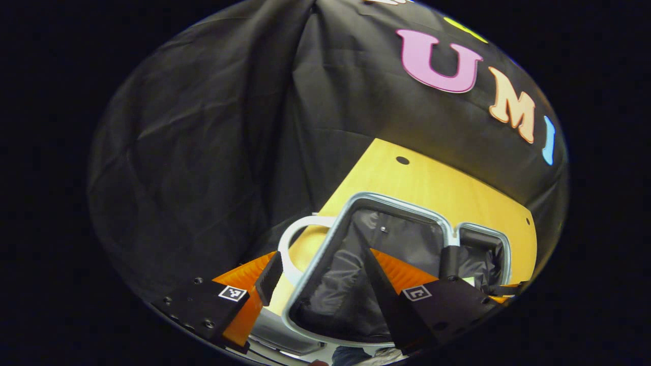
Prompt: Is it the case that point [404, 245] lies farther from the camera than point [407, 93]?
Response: No

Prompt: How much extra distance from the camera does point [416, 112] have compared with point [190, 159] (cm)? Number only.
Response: 19.8

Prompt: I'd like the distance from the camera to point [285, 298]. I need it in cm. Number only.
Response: 17.4

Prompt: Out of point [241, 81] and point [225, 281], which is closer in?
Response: point [225, 281]

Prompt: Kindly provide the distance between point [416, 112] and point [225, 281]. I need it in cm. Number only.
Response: 69.1

